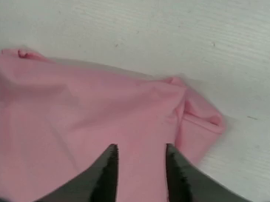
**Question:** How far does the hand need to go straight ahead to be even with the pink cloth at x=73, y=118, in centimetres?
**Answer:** 11.5 centimetres

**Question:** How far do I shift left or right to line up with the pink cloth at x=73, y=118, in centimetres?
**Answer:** Left 7.8 centimetres

